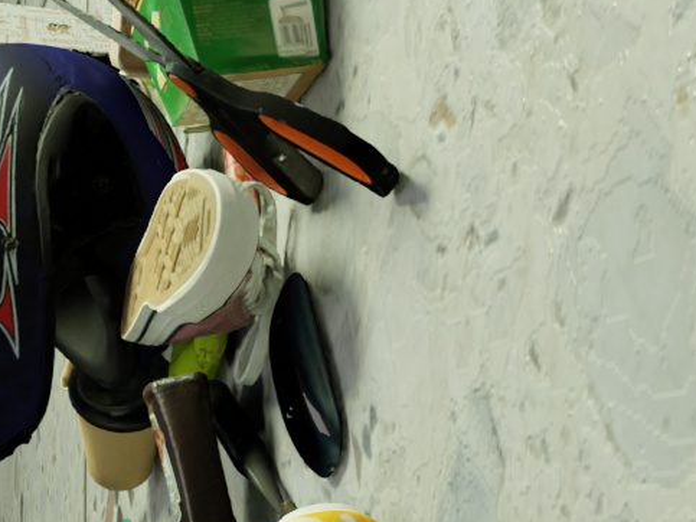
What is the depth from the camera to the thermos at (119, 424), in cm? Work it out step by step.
Edges: (136, 373), (136, 488)
Actual size across the line of sight ≈ 10.1 cm
Apparent size = 488 - 373 = 115 px
Focal length ≈ 1320 px
Distance from the camera = focal length · actual size / apparent size = 1320 · 10.1 / 115 = 115.9 cm
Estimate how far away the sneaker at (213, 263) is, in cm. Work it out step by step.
Edges: (216, 171), (168, 348)
Actual size across the line of sight ≈ 11.5 cm
Apparent size = √((216 - 168)² + (348 - 171)²) = 183 px
Distance from the camera = focal length · actual size / apparent size = 1320 · 11.5 / 183 = 83.0 cm
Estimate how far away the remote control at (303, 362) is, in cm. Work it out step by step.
Edges: (285, 281), (333, 475)
Actual size across the line of sight ≈ 11.6 cm
Apparent size = √((333 - 285)² + (475 - 281)²) = 200 px
Distance from the camera = focal length · actual size / apparent size = 1320 · 11.6 / 200 = 76.6 cm
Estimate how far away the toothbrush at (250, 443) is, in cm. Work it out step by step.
Edges: (209, 382), (283, 516)
Actual size across the line of sight ≈ 9.9 cm
Apparent size = √((283 - 209)² + (516 - 382)²) = 153 px
Distance from the camera = focal length · actual size / apparent size = 1320 · 9.9 / 153 = 85.4 cm
